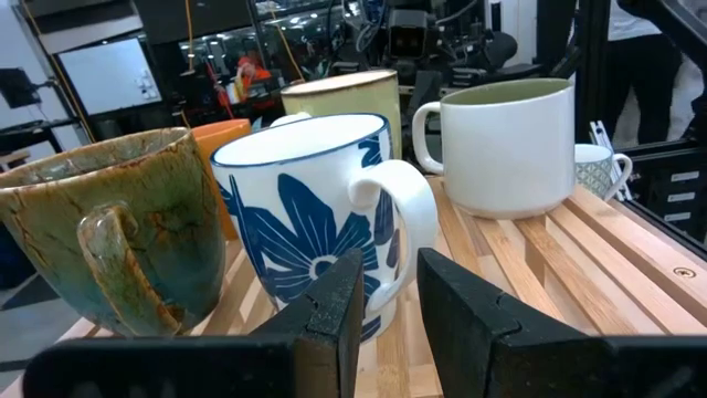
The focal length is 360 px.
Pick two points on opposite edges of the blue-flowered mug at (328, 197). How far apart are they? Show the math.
True span: about 12.5 cm
Edges: (295, 122), (385, 327)
Span in pixels = sqrt((385 - 295)^2 + (327 - 122)^2) = 224 px
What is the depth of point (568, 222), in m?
0.262
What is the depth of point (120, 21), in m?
4.030
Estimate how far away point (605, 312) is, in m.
0.180
